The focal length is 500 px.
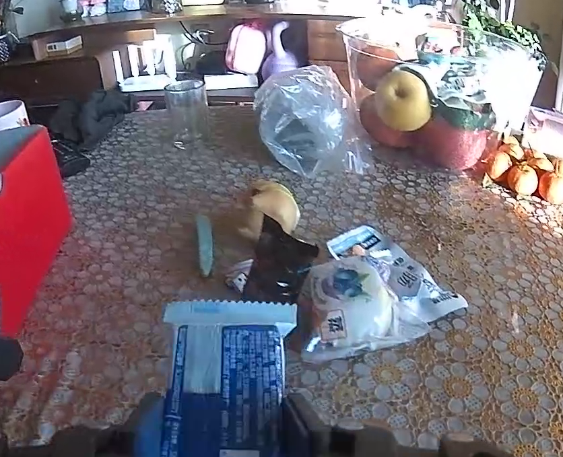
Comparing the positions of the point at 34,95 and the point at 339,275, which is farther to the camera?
the point at 34,95

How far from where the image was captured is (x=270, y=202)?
1.343ft

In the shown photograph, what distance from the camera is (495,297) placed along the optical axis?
37.4cm

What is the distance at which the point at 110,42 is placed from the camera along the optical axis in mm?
1923

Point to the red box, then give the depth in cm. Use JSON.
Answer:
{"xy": [13, 225], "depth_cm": 35.1}

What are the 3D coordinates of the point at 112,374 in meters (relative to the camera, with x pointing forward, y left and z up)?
(0.311, 0.113, -0.097)

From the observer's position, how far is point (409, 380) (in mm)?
306

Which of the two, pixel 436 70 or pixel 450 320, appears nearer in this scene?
pixel 450 320

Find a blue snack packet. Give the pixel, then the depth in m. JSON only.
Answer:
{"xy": [223, 406], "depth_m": 0.134}

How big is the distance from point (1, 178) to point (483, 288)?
0.391 metres

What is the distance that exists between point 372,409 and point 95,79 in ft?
6.364

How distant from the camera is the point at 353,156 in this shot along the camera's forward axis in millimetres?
551

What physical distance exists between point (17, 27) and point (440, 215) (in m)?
2.397

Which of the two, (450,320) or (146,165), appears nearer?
(450,320)

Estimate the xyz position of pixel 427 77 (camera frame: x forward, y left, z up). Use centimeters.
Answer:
(53.3, -16.6, 17.2)

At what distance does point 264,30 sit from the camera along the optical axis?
5.687ft

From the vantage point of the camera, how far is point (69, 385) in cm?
30.1

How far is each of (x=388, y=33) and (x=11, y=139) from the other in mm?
474

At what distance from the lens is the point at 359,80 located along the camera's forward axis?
60.6cm
